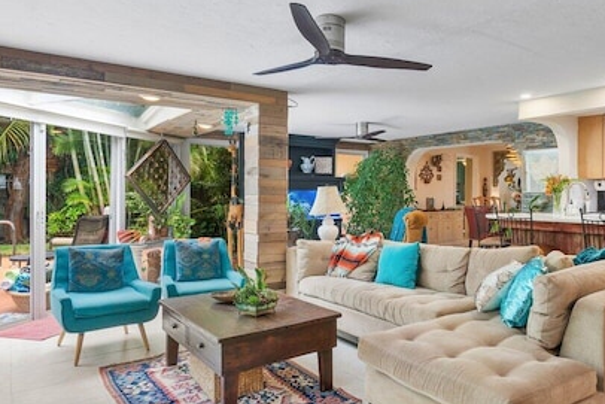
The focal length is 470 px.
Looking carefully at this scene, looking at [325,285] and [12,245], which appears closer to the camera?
[325,285]

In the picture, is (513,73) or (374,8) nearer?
(374,8)

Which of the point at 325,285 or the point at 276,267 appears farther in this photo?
the point at 276,267

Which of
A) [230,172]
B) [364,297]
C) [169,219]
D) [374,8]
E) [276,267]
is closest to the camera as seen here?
[374,8]

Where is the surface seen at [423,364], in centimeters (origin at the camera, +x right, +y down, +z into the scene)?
(57, 76, 215)

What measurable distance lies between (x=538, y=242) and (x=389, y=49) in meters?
2.75

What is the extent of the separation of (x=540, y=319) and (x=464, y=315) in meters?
0.61

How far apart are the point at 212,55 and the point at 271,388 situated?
262cm

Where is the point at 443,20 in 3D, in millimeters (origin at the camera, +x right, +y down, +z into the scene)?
(922, -1185, 2986)

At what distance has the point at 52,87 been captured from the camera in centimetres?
443

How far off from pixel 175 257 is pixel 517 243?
359cm

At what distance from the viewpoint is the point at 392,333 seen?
100 inches

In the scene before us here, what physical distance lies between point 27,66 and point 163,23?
1433 mm

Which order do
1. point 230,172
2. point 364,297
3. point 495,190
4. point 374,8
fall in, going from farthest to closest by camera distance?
point 495,190 > point 230,172 > point 364,297 > point 374,8

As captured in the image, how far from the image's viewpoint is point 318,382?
3.19 meters

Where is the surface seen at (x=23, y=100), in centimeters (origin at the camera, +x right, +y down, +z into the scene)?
(-274, -101, 518)

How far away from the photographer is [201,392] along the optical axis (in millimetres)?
3128

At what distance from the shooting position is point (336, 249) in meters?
4.61

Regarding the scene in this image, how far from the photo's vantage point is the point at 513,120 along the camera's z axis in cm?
691

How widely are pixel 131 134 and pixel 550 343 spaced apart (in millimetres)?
6060

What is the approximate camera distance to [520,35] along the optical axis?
125 inches

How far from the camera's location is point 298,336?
116 inches

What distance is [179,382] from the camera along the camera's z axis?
10.9 ft
